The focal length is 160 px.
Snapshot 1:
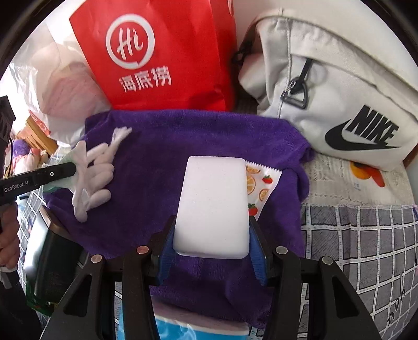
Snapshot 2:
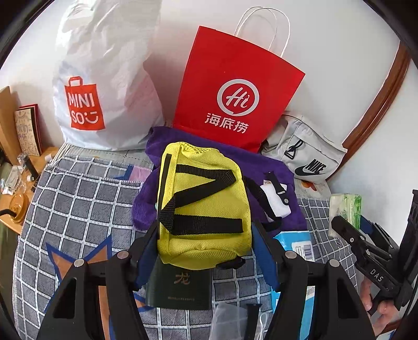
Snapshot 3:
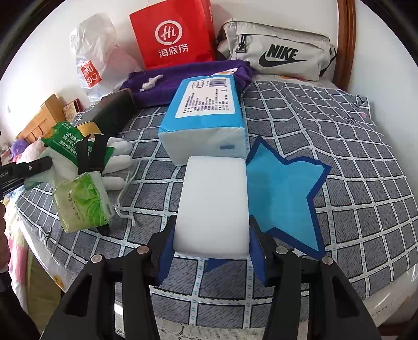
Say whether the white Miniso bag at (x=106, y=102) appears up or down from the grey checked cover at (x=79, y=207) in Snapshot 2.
Up
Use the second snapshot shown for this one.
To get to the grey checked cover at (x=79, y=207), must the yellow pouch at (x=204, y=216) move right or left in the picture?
Left
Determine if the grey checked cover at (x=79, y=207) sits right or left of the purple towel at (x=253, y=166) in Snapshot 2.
Left
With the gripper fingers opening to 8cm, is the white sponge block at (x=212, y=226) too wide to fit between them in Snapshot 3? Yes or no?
No
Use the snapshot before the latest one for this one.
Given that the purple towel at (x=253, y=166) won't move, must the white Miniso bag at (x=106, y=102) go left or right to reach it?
Right
